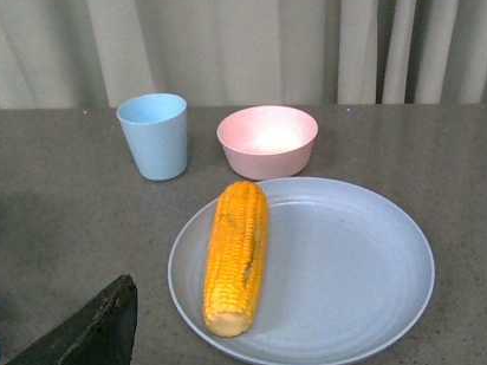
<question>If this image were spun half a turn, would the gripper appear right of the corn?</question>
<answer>no</answer>
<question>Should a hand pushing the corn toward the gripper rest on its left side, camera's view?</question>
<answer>yes</answer>
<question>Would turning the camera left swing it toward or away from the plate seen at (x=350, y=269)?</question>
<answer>away from</answer>
